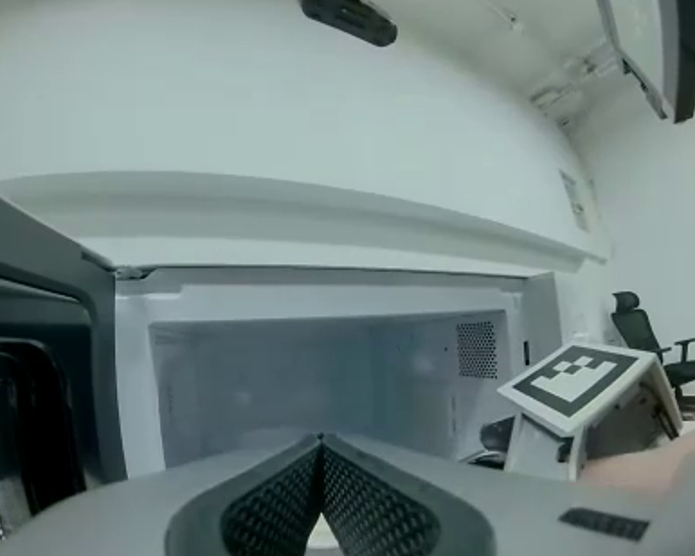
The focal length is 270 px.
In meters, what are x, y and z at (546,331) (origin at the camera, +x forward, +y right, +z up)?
(0.225, 0.187, -0.046)

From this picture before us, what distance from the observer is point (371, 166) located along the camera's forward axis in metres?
0.984

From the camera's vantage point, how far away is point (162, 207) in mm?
752

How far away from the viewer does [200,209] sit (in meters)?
0.809

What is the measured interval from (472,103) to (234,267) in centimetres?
192.2

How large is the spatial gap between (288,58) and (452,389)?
128.1cm

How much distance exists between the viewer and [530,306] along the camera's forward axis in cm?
24.0

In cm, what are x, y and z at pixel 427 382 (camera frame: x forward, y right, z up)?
(32.3, 10.3, -13.0)

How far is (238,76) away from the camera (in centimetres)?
83.3

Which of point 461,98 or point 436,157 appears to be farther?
point 461,98

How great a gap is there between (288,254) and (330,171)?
31.6 cm

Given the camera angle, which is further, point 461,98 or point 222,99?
point 461,98

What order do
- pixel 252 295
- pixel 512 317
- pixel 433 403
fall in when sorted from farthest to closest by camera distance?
pixel 433 403 → pixel 512 317 → pixel 252 295

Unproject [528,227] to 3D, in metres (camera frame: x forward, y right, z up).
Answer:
(1.415, 1.024, 0.298)

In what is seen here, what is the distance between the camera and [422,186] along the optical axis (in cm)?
107.6

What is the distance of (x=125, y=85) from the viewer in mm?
638

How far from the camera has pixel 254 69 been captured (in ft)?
2.854

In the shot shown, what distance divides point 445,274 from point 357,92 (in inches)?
45.78

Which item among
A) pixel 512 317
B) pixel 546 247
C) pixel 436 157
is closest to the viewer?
pixel 512 317

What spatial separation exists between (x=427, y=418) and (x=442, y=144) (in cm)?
125.6

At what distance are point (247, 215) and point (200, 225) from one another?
0.161 meters

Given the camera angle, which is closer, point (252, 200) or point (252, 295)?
point (252, 295)

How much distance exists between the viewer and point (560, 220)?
5.547ft
